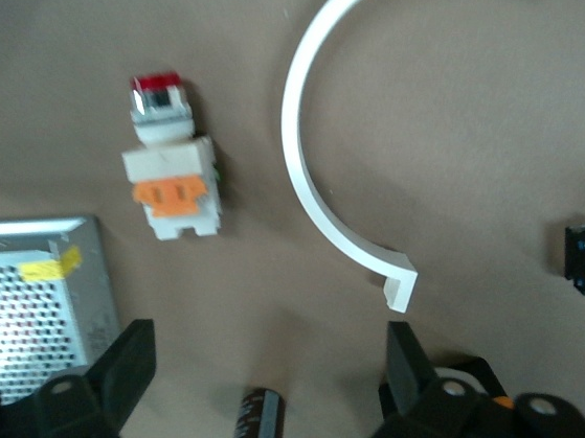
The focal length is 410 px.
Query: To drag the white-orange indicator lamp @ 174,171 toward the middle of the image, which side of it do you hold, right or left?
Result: Right.
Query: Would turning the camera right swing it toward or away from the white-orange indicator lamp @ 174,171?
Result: Away from.
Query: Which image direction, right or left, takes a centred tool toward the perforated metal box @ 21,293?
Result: Left.
